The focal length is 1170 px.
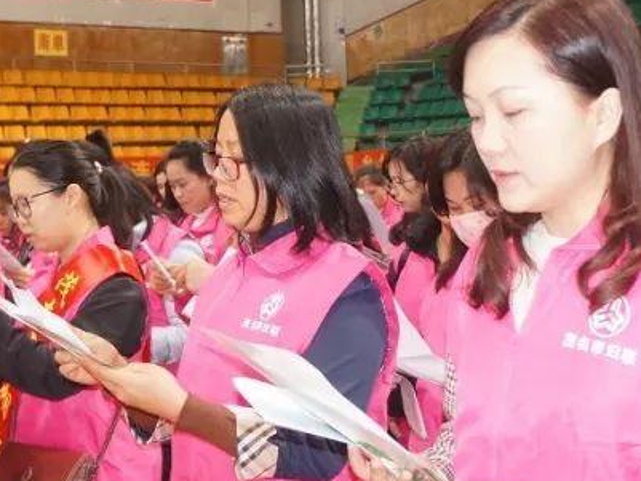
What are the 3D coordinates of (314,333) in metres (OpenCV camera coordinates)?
(-0.01, 0.14, 1.85)

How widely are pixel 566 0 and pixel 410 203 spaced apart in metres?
2.93

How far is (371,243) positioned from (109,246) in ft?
2.75

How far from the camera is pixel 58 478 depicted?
250cm

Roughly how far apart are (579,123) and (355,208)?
79 cm

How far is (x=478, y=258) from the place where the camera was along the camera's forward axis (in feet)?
4.46

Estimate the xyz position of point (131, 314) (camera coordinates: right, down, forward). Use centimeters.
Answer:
(-40, 15, 250)

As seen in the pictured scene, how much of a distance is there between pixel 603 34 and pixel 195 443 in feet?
3.58

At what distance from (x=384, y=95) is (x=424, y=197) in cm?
1274

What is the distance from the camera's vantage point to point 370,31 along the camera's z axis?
17843 mm

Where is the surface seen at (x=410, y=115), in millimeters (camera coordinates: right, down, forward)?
(1204, -1677, 15524)

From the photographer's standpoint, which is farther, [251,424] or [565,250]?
[251,424]

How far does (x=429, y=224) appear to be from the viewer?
11.3 feet

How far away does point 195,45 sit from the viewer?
1630 cm

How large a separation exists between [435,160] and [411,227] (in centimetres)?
32

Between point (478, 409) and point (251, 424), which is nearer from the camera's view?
point (478, 409)

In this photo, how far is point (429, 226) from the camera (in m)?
3.45

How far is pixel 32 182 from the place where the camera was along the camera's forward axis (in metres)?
2.67

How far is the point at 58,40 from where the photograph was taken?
15208mm

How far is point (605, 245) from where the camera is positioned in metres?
1.20
